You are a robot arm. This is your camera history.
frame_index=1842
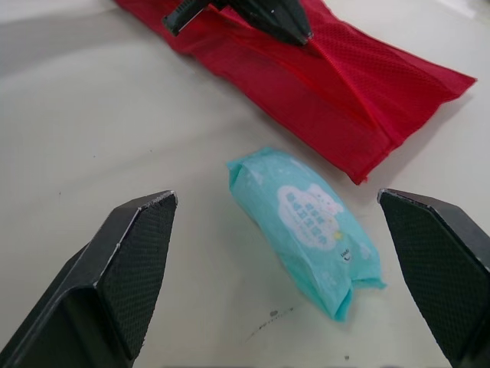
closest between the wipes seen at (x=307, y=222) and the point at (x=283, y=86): wipes seen at (x=307, y=222)
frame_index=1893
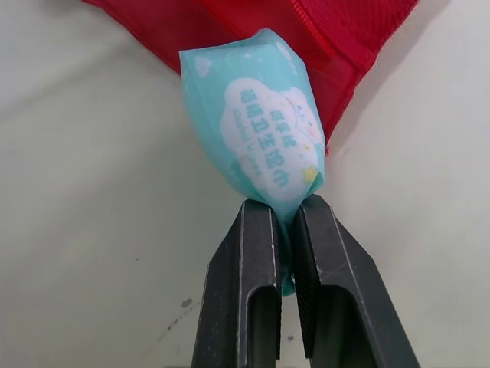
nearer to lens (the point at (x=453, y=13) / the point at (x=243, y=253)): point at (x=243, y=253)
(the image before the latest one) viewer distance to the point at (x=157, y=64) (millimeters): 246
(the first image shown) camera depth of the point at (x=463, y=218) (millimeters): 71
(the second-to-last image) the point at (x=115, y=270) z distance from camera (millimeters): 62
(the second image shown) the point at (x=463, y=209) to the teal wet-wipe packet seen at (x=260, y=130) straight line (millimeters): 95
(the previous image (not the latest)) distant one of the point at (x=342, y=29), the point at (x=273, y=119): point at (x=342, y=29)
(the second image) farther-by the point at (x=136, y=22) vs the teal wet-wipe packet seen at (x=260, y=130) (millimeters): 65
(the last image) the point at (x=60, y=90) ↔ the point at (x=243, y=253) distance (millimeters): 114
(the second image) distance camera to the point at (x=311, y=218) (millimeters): 72
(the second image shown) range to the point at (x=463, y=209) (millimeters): 116
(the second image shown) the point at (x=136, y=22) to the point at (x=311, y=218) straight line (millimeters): 129
